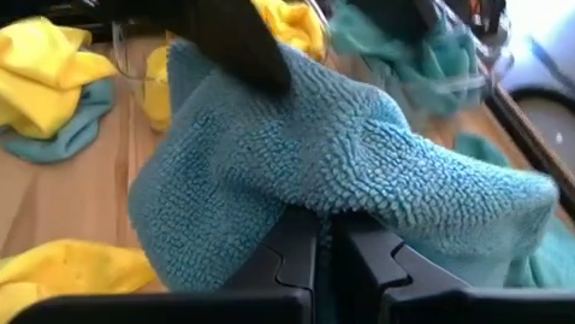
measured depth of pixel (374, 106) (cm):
9.9
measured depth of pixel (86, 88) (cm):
50.3
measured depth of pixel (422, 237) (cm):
9.7
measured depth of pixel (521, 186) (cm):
10.9
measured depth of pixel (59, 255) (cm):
38.9
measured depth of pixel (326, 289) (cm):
9.2
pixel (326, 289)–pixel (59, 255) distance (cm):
38.4
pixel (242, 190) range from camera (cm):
10.6
